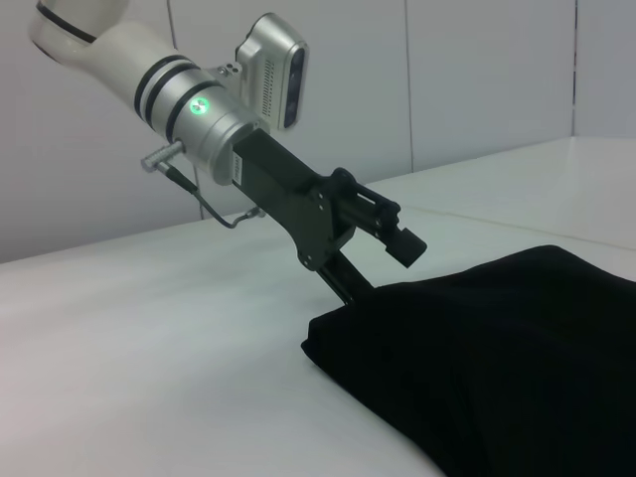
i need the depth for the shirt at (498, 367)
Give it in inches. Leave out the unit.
14.2
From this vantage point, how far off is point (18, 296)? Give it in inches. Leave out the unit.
23.4
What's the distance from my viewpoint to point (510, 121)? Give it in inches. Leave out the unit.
46.2
